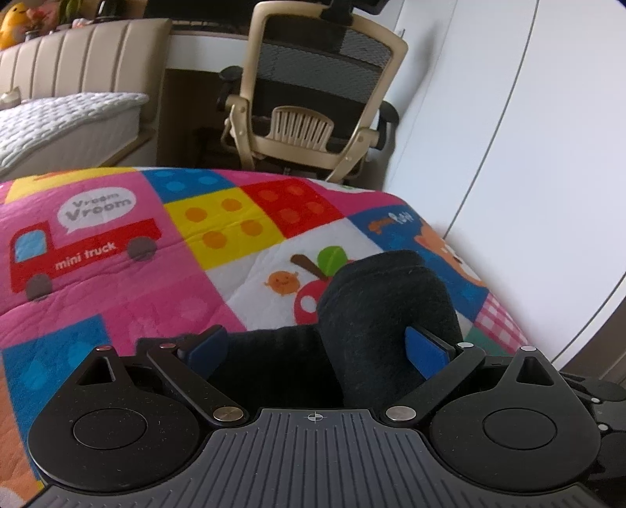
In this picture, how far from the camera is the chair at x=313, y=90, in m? about 0.816 metres
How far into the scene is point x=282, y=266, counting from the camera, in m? about 0.271 metres
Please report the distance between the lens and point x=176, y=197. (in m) about 0.288 metres
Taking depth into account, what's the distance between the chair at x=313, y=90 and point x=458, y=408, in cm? about 94.8 centimetres
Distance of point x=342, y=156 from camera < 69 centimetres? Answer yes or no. no
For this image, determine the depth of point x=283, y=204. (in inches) about 13.2 inches
